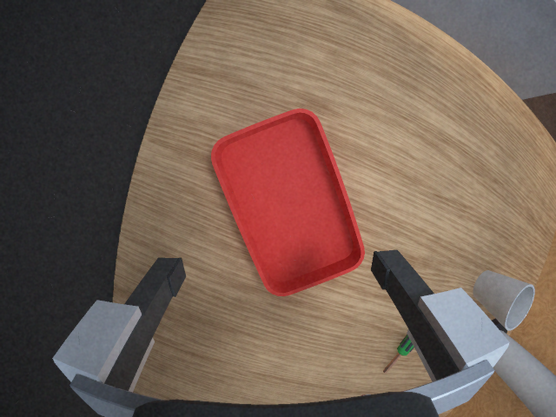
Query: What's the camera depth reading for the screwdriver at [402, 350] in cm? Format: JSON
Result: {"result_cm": 27}
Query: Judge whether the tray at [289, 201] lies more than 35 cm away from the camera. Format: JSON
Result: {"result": false}
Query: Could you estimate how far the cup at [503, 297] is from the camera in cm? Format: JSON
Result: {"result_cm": 21}
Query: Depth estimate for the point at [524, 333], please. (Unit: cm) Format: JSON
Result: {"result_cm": 41}
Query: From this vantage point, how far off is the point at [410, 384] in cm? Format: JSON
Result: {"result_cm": 30}
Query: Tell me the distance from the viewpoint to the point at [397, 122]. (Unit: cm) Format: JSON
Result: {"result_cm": 24}
